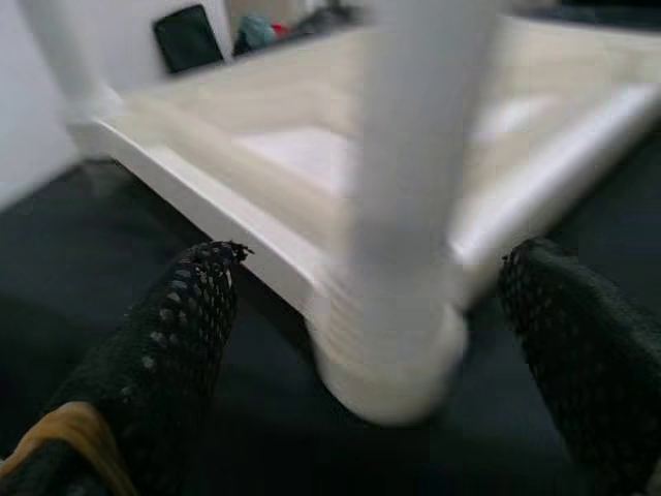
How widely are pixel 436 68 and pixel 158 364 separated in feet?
0.228

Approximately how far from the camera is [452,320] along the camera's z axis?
0.126 metres

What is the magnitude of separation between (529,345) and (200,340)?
64mm

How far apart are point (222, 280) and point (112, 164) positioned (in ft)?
0.892

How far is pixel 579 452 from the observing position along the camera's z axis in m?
0.069

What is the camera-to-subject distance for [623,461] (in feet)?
0.204

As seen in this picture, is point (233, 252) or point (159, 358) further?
point (233, 252)

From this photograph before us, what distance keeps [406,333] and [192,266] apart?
0.213ft

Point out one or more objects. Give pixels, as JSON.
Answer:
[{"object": "ribbed leg socket", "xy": [387, 346]}]

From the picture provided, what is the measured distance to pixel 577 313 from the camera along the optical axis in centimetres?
7.0

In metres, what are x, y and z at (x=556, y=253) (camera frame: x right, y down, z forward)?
(0.046, 0.002, 0.084)

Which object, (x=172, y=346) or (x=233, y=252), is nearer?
(x=172, y=346)

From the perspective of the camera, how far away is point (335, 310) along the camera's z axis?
121mm

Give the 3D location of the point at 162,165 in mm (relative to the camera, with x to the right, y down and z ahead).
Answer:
(-100, -47, 250)

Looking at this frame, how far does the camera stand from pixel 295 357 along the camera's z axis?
0.171 meters

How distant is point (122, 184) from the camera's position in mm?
289

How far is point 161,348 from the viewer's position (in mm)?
64
